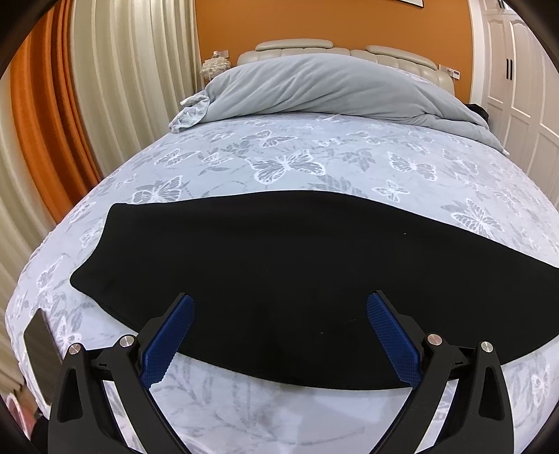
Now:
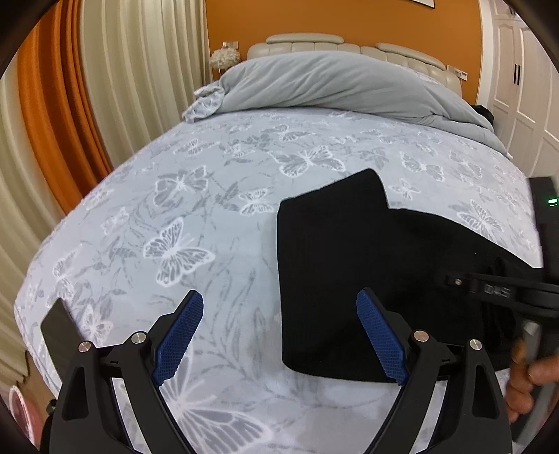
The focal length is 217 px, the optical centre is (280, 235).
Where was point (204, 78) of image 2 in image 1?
[196, 89]
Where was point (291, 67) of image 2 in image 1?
[275, 72]
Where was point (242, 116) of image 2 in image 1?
[226, 124]
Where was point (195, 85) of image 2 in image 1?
[185, 96]
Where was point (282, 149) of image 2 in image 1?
[260, 155]
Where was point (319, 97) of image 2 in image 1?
[305, 102]
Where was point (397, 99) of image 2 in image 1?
[386, 99]
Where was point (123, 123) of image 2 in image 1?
[114, 135]
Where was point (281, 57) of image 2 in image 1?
[266, 62]
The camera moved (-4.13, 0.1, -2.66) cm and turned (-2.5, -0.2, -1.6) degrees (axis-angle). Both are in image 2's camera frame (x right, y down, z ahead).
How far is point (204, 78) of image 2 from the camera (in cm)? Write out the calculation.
Match in image 1: (196, 89)
Lens distortion: too large to triangulate
Depth by eye ≈ 164.6 cm
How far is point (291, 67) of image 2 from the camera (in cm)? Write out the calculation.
Match in image 1: (275, 72)
Lens distortion: too large to triangulate
Depth by eye ≈ 66.0 cm
